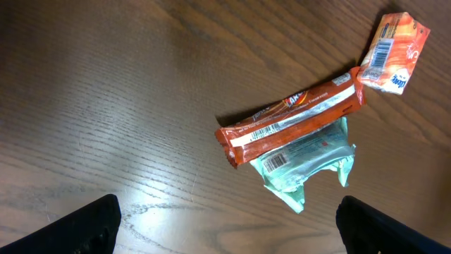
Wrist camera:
Prompt: I'm curious how wide the orange bar wrapper at 389,63 is.
a: 97 mm b: 49 mm
Response: b

Prompt: How much is the distance from the orange bar wrapper at 389,63 to the mint-green packet at 318,152?
a: 115 mm b: 81 mm
Response: a

